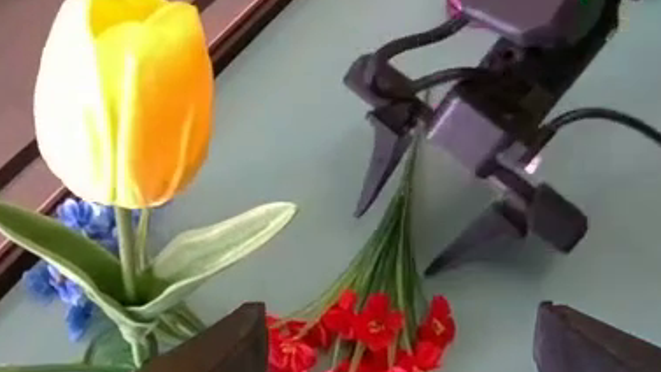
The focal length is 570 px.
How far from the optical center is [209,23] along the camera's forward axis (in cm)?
197.0

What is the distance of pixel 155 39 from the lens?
10.6 cm

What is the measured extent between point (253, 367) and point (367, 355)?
27.5cm

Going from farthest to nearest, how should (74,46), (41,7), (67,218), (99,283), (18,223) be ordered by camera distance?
1. (41,7)
2. (67,218)
3. (99,283)
4. (18,223)
5. (74,46)

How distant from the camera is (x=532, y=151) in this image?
299 mm

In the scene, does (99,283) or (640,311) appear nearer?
(99,283)

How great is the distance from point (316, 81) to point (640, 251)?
309mm

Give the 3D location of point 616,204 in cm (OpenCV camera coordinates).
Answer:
(21.7, 1.4, 42.1)

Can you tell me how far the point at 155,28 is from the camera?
10.6 cm

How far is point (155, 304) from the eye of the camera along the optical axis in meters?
0.184

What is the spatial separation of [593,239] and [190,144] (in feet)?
1.203

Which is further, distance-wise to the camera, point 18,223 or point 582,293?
point 582,293

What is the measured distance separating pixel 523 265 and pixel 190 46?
346 mm

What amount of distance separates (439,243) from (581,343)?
0.339 metres

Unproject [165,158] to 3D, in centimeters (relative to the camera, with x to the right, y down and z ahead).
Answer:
(-3.3, -0.5, 11.7)

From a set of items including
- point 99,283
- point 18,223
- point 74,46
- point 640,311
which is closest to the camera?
point 74,46

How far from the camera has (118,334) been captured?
40.7 centimetres

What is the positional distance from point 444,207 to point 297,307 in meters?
0.137

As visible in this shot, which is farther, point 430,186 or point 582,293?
point 430,186

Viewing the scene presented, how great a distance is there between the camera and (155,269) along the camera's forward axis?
19.0 cm

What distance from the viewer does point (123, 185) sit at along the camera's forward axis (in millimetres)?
115

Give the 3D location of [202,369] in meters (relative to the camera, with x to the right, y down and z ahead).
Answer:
(-0.017, 0.025, 0.075)

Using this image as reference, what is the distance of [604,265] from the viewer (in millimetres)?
394
